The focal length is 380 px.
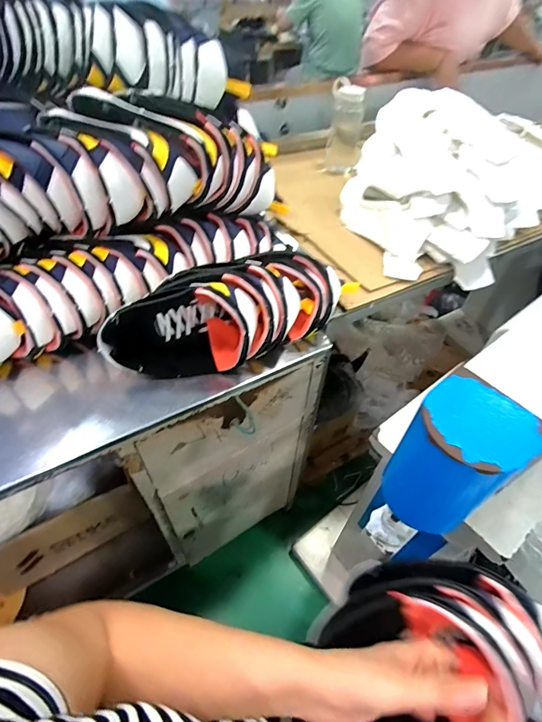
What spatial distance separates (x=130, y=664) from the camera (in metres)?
0.305

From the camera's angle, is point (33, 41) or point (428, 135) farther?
point (428, 135)

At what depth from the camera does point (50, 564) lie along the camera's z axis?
101.3 centimetres

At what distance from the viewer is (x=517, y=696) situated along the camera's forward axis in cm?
33.5

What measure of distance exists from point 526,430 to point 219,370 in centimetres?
40.7

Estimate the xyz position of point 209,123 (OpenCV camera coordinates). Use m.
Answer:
(-0.090, -0.349, 0.558)

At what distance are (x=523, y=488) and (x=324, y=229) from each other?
628 mm

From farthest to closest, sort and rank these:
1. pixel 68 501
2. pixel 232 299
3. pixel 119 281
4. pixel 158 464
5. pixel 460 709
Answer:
pixel 68 501
pixel 158 464
pixel 119 281
pixel 232 299
pixel 460 709

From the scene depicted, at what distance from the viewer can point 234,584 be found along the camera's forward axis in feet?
3.711

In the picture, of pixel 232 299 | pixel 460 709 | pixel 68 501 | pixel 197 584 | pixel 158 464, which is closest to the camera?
pixel 460 709

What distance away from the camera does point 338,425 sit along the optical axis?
1.297 m

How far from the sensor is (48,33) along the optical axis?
56.1cm

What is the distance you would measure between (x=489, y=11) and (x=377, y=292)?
1338 mm

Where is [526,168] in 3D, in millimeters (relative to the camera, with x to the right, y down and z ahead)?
(516, -389, 766)

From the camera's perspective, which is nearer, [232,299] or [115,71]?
[232,299]

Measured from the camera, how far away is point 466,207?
740 millimetres

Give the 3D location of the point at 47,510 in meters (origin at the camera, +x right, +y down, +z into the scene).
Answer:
(-0.548, 0.367, 0.929)

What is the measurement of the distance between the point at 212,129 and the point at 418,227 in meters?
0.446

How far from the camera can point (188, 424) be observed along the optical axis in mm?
602

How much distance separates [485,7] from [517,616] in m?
1.775

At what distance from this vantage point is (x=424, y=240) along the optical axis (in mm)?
767

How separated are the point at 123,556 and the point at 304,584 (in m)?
0.554
